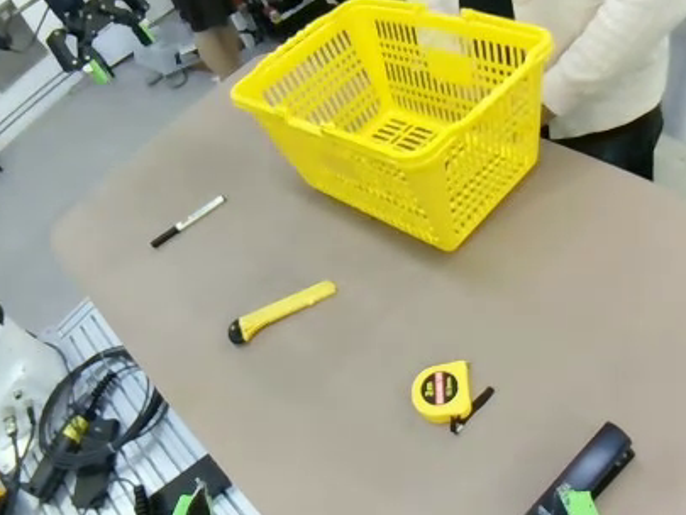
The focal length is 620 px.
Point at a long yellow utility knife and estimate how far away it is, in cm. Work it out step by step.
Pixel: (280, 314)
Edge pixels: (229, 337), (333, 285)
Size in the image = √((333 − 229)² + (337 − 285)²) = 116 px
True size ≈ 14.4 cm
Distance = focal length × true size / size in the image = 620 × 14.4 / 116 = 77.0 cm
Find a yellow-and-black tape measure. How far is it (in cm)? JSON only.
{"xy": [444, 393], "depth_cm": 60.7}
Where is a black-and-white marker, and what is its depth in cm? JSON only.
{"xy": [187, 222], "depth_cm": 92.6}
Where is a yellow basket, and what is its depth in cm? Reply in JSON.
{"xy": [403, 105], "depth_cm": 89.8}
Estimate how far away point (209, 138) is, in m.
1.067
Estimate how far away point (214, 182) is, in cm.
97.5
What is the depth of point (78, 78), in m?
3.914
